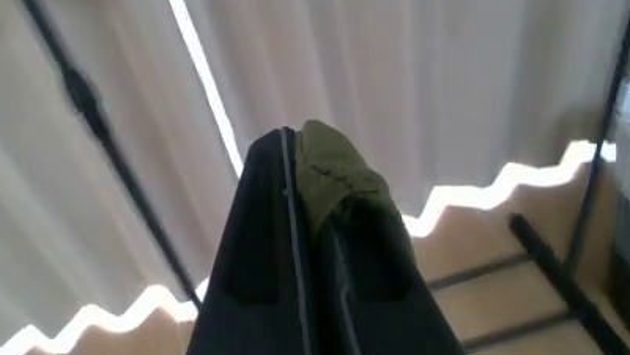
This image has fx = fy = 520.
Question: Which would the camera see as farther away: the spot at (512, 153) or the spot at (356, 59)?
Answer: The spot at (512, 153)

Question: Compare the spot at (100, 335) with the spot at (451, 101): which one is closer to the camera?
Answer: The spot at (451, 101)

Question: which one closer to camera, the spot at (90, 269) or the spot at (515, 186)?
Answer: The spot at (90, 269)

